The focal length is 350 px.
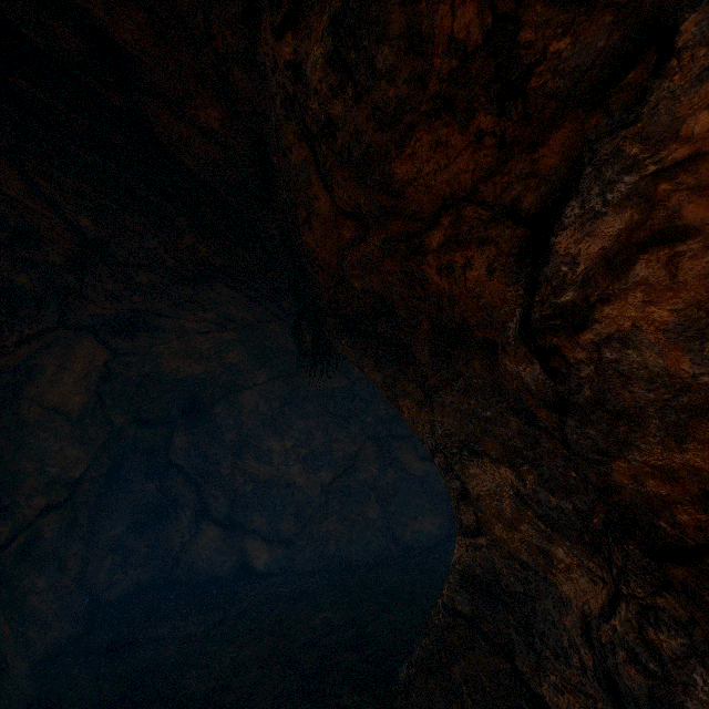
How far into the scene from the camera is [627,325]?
95 cm

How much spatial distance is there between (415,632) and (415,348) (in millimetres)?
3600

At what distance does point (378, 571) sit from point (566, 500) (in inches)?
211

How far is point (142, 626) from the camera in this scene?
548 cm

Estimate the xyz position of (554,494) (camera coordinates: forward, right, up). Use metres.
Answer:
(2.12, 1.20, -0.84)

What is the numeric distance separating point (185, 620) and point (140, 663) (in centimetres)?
96

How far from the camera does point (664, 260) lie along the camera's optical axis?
85cm

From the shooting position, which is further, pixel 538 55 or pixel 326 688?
pixel 326 688

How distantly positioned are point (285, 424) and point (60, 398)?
4296 millimetres

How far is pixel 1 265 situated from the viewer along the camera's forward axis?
3717 mm

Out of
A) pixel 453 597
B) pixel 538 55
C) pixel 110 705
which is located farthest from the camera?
pixel 110 705

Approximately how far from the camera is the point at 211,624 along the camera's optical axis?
5.38 meters

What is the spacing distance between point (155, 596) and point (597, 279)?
8.48 metres

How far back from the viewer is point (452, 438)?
3166mm

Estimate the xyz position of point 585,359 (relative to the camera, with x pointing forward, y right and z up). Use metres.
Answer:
(1.09, 0.71, -0.02)

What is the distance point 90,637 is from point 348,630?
4.10m

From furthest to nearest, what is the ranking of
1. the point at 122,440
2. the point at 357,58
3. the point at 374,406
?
the point at 374,406 > the point at 122,440 > the point at 357,58

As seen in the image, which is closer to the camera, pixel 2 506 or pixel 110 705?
pixel 110 705

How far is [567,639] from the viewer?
6.97 feet

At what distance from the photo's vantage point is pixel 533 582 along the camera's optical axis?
249 centimetres

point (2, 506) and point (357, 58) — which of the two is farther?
point (2, 506)

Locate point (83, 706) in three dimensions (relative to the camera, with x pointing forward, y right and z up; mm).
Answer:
(3852, -2943, -3821)

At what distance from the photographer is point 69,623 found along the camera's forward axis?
18.1 feet
